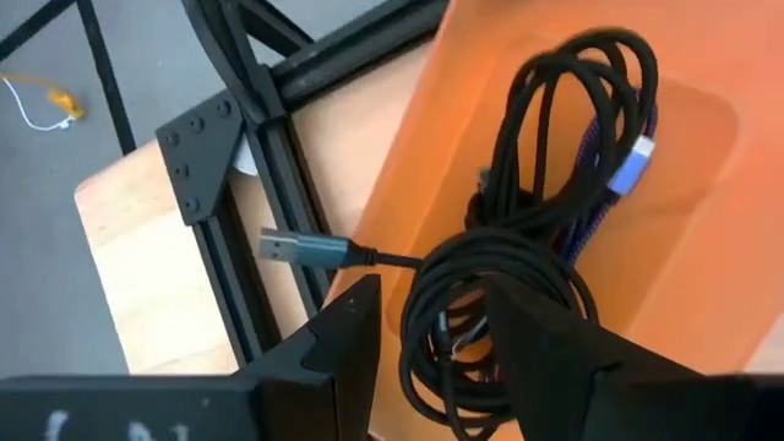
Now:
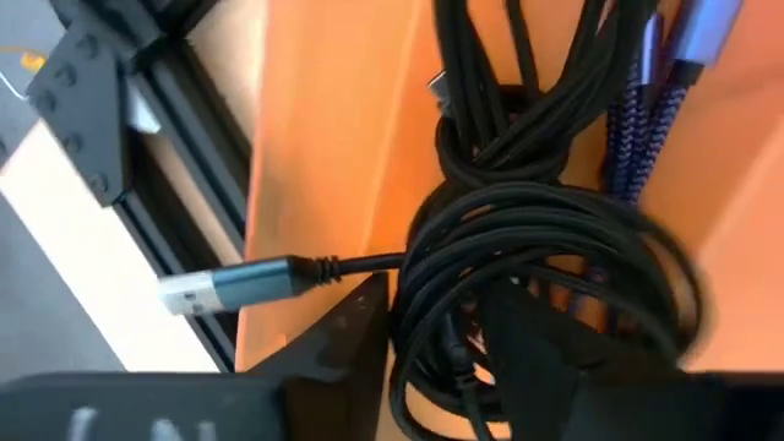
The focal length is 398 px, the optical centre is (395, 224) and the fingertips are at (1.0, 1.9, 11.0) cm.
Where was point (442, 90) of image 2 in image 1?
[485, 177]
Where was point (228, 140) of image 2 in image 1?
[306, 191]
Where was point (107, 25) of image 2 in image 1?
[250, 99]
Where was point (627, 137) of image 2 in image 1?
[571, 231]
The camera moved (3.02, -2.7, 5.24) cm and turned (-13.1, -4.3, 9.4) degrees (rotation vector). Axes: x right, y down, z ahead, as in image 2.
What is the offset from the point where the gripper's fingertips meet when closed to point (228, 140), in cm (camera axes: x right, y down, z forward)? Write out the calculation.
Match in image 1: (306, 191)
Lens distortion: small
Without the rotation = (306, 191) rotated by (13.1, 4.3, -9.4) degrees = (322, 111)
Shift in x = 322 - 228 = 94 px
Pixels from centre = 322 - 395 = -73 px
Depth = (focal length * move right - pixels from centre * move ahead) / shift = (398 * 3.02 - (-73) * 5.24) / 94 = (1201.96 - (-382.52)) / 94 = 1584.48 / 94 = 16.9 cm
Right of the camera = (x - centre x) * depth / focal length = (228 - 395) * 16.9 / 398 = -7.1 cm
Down from the camera = (y - centre y) * depth / focal length = (140 - 224) * 16.9 / 398 = -3.6 cm
Offset = (right, down, depth) - fingertips = (-7.1, -3.6, 16.9) - (1.0, 1.9, 11.0) = (-8.1, -5.5, 5.9) cm
Between the fingers? no
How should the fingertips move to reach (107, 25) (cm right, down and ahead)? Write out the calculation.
Match in image 1: (250, 99)
Lens distortion: small
Without the rotation = (250, 99) rotated by (13.1, 4.3, -9.4) degrees = (243, 21)
Shift in x = 243 - 107 = 136 px
Pixels from centre = 243 - 395 = -152 px
Depth = (focal length * move right - pixels from centre * move ahead) / shift = (398 * 3.02 - (-152) * 5.24) / 136 = (1201.96 - (-796.48)) / 136 = 1998.44 / 136 = 14.7 cm
Right of the camera ~ -10.8 cm
Down from the camera ~ -7.5 cm
Offset = (right, down, depth) - fingertips = (-10.8, -7.5, 14.7) - (1.0, 1.9, 11.0) = (-11.8, -9.4, 3.7) cm
Between the fingers? no
